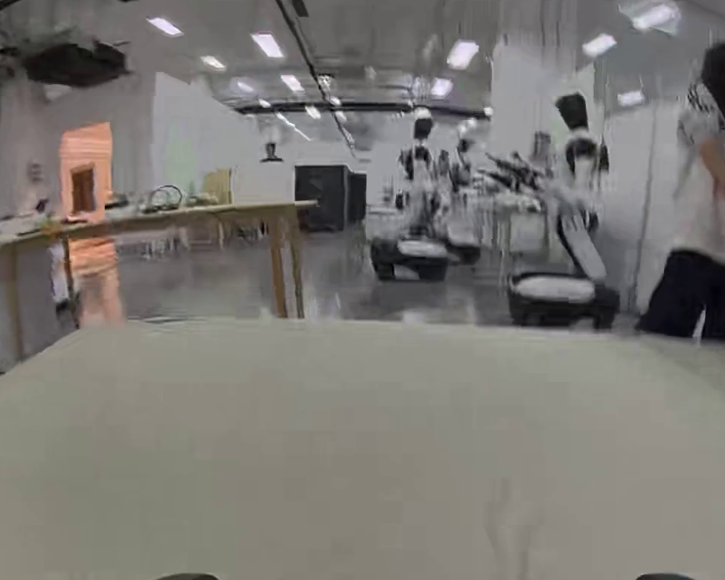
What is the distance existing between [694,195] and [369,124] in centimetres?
685.5

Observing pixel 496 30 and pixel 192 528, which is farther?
pixel 496 30

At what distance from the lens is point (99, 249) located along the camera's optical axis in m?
6.052

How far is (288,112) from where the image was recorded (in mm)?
7414

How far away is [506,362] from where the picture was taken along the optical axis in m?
0.811

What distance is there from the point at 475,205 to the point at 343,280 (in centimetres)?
167.9

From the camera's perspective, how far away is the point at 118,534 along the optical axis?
1.114ft

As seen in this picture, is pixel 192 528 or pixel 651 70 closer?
pixel 192 528

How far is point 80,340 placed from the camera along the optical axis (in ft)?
3.269

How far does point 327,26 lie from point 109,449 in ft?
26.760

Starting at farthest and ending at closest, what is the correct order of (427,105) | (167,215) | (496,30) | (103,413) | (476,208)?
(427,105)
(496,30)
(476,208)
(167,215)
(103,413)

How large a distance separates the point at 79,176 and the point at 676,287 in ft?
26.002

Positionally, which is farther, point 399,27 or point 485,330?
point 399,27

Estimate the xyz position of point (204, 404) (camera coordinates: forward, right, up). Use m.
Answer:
(0.633, -0.256, -0.171)

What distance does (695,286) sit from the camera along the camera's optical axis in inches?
45.02

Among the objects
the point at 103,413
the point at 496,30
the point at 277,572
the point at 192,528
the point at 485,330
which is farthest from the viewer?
the point at 496,30

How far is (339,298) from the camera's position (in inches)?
135.20

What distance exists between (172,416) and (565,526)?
561mm

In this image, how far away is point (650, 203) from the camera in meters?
2.911

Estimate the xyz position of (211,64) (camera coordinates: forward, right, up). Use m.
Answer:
(6.960, -2.830, 4.213)

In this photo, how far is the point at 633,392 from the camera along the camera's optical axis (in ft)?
2.172

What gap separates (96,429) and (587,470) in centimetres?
70.5

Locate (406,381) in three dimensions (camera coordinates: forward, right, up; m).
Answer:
(0.715, 0.074, -0.157)
